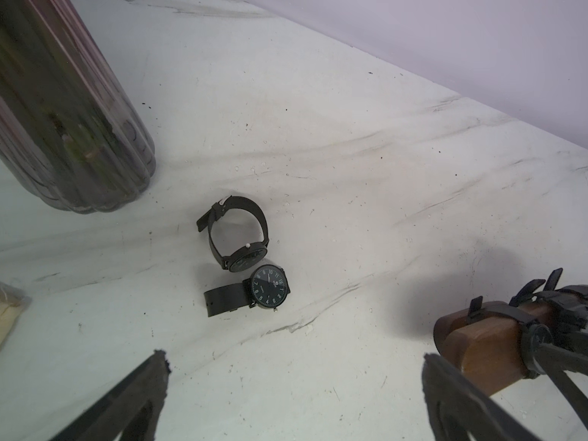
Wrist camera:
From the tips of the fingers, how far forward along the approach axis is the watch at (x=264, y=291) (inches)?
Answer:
About 5.2 inches, forward only.
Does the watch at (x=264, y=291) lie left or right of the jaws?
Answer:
left
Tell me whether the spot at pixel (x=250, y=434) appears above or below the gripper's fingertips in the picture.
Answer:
The spot at pixel (x=250, y=434) appears below the gripper's fingertips in the picture.
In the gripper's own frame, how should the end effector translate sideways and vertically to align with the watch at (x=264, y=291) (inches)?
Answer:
Go 1.3 inches left and 3.1 inches down.
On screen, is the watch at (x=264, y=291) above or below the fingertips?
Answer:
In the shot, the watch at (x=264, y=291) is above the fingertips.
